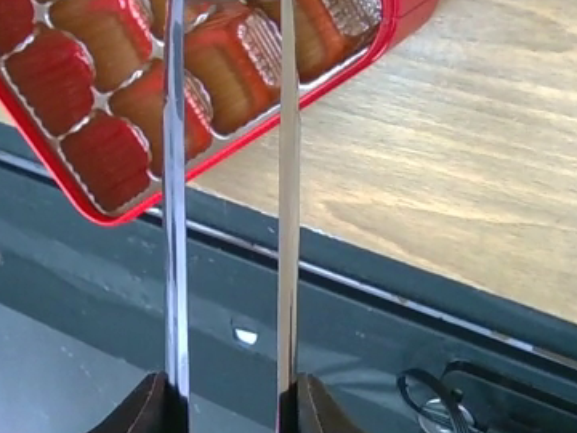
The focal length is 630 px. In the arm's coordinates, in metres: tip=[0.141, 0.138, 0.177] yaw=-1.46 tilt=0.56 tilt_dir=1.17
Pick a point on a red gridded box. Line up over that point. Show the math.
Red gridded box: pixel (56, 23)
Going straight down, the gripper lands at: (431, 152)
Gap right in the picture ≈ -0.156 m
Gap up in the picture ≈ 0.049 m
Picture right, in the arm's axes = (cos(yaw), sin(yaw)) = (cos(-1.46), sin(-1.46)) = (0.111, -0.994)
Picture up, in the arm's axes = (-sin(yaw), cos(yaw)) = (0.994, 0.111)
Move = gap right × picture right + gap up × picture up = -0.156 × (0.111, -0.994) + 0.049 × (0.994, 0.111) = (0.031, 0.161) m
Target = tip + move = (0.141, 0.138) + (0.031, 0.161) = (0.172, 0.299) m
Length of the move = √(0.031² + 0.161²) = 0.164 m
Lined up before the move (within 0.02 m)? 0.164 ≥ 0.02, so no
